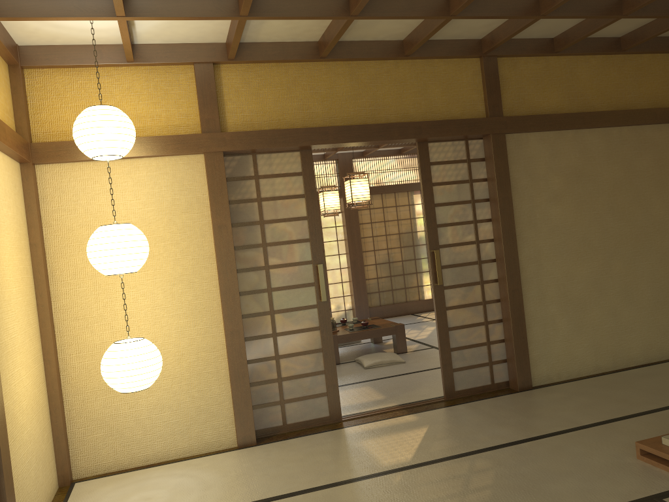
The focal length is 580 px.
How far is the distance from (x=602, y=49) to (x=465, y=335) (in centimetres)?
288

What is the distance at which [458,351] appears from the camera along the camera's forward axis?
5053mm

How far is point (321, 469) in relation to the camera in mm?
3740

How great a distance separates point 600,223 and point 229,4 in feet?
12.4

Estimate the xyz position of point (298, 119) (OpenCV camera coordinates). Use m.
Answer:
(-0.28, -1.03, 4.57)

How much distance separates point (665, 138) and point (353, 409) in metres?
3.90

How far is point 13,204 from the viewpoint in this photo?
3.65 meters

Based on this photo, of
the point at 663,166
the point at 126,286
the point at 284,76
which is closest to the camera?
the point at 126,286

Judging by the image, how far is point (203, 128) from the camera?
432 cm

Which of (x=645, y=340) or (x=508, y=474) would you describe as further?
(x=645, y=340)

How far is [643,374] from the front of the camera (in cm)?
505

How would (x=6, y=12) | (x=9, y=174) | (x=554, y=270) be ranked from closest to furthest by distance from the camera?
(x=6, y=12)
(x=9, y=174)
(x=554, y=270)

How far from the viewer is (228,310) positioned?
14.3 ft

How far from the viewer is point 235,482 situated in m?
3.69

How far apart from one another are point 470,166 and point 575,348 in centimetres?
189

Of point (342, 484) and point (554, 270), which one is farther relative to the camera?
point (554, 270)

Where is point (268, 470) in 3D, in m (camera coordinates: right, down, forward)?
(-0.43, 1.45, 3.83)

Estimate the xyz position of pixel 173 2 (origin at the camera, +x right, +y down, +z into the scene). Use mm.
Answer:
(-966, -1487, 3474)

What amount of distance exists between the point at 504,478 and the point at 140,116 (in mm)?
3435

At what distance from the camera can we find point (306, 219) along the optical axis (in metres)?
4.70

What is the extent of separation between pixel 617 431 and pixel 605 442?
24 centimetres

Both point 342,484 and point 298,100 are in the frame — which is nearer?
point 342,484

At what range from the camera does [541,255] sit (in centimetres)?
514
